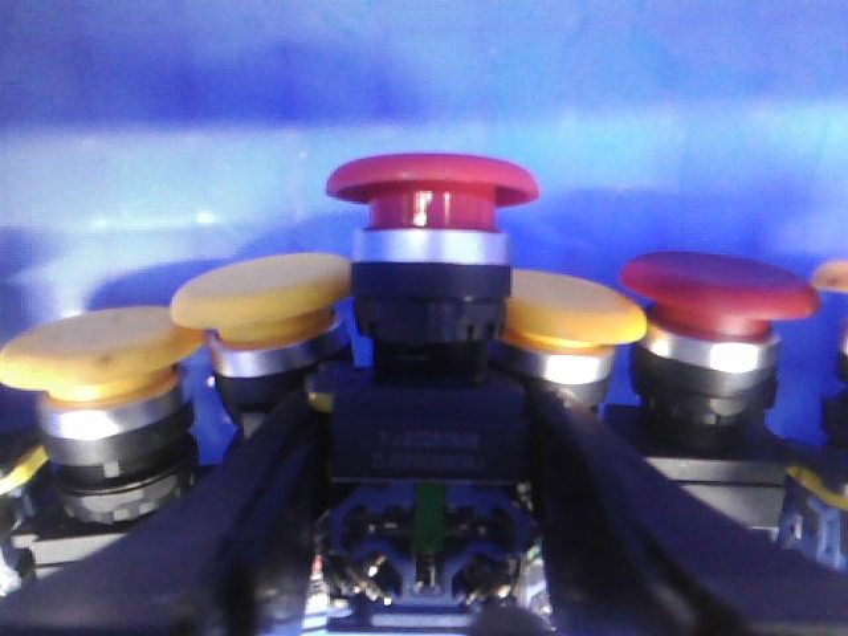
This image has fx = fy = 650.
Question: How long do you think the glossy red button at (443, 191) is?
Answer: 3.5 centimetres

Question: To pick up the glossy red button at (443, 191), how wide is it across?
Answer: 1.1 centimetres

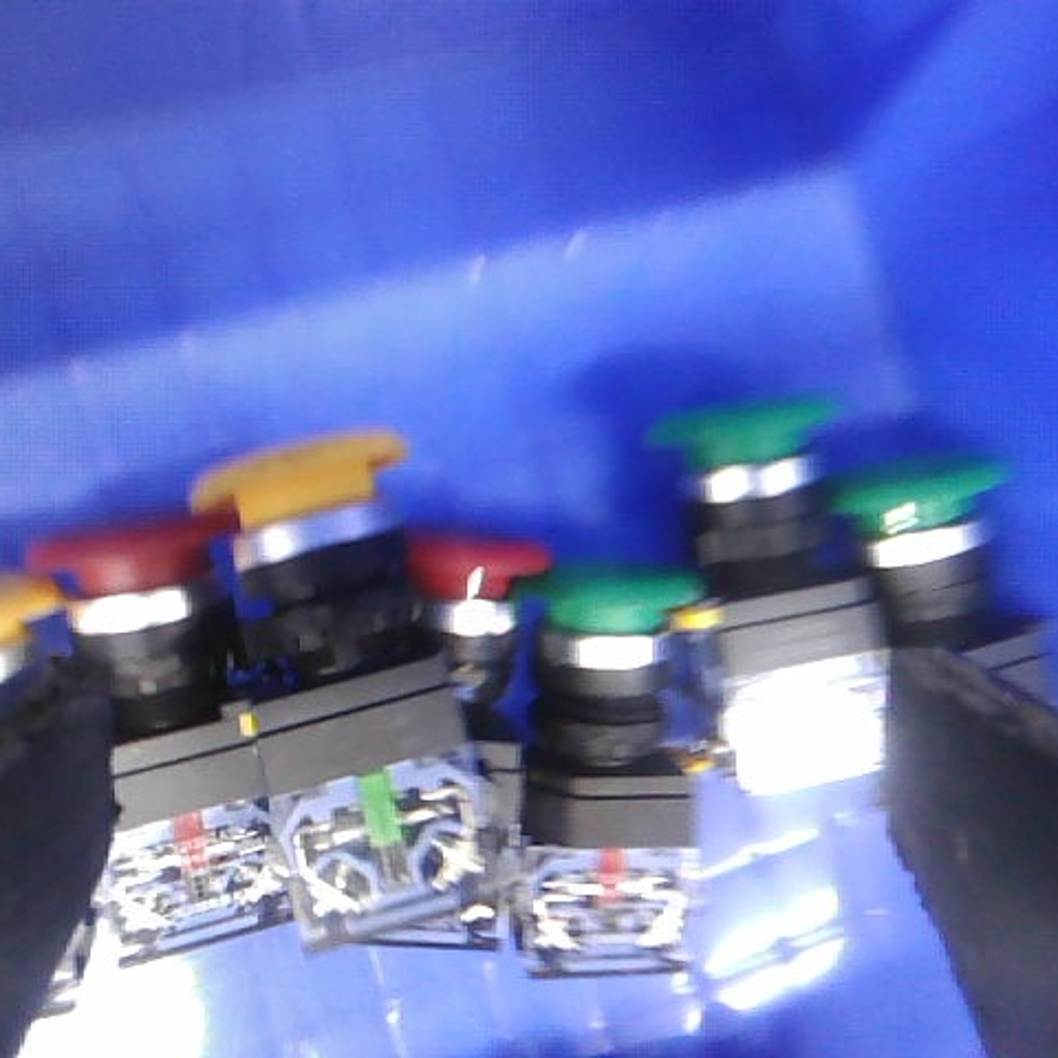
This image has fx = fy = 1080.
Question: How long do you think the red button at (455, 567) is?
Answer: 2.4 centimetres

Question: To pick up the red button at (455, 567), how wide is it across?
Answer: 1.0 centimetres

